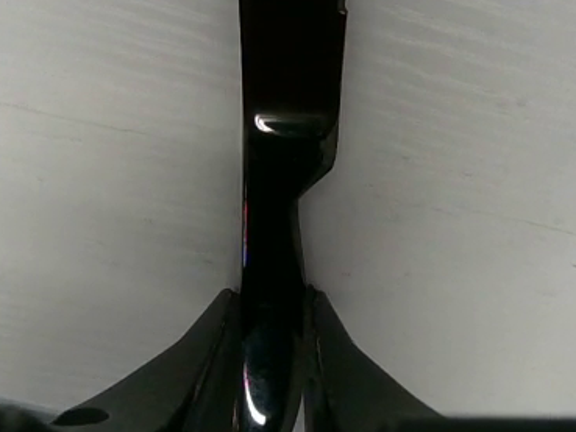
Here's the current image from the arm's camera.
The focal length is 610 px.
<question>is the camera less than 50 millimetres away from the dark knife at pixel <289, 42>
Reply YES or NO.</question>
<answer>NO</answer>
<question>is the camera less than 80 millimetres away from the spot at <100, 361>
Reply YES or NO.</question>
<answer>NO</answer>
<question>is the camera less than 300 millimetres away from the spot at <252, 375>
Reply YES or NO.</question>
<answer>YES</answer>
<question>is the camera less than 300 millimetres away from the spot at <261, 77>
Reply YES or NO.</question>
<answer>YES</answer>
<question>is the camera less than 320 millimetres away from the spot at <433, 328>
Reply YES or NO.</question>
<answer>YES</answer>
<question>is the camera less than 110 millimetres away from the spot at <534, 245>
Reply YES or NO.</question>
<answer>NO</answer>
